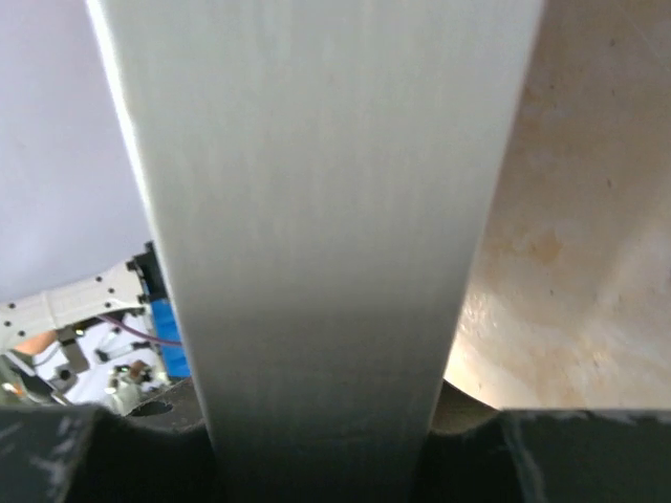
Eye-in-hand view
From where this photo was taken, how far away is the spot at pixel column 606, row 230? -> It's about 19.6 cm away.
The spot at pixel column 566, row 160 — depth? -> 20.1 cm or so.
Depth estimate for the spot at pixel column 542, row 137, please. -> Estimated at 20.7 cm.
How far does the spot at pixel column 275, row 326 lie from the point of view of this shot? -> It's roughly 6.0 cm from the lens.
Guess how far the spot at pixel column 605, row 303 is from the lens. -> The depth is 20.6 cm.
